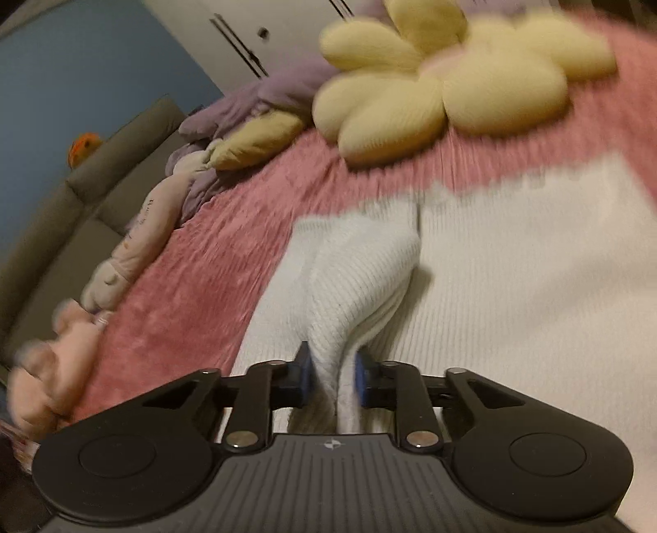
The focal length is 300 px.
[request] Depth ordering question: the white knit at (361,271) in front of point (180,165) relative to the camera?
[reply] Yep
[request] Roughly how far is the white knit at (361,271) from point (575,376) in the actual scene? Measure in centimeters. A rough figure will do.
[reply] 12 centimeters or so.
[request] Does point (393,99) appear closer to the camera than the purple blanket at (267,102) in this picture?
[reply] Yep
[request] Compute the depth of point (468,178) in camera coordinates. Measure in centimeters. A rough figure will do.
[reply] Depth: 25 centimeters.
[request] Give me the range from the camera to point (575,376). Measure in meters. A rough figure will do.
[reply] Maybe 0.10 meters.
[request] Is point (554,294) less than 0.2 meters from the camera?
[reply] Yep
